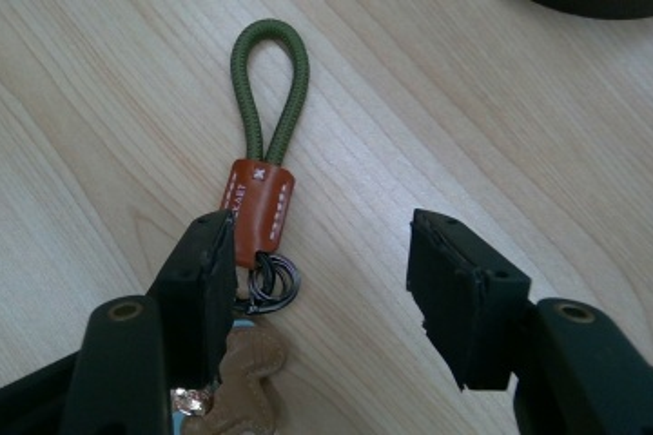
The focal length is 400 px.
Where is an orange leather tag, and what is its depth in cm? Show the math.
Location: (260, 185)
Edge pixels: (239, 264), (265, 164)
Apparent size = √((265 − 239)² + (264 − 164)²) = 103 px
Physical size ≈ 3.9 cm
Distance = focal length × physical size ÷ apparent size = 400 × 3.9 ÷ 103 = 15.1 cm
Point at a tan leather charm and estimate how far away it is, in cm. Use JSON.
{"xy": [240, 414], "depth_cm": 14.8}
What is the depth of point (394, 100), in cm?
16.5
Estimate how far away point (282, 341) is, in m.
0.153
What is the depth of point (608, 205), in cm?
15.6
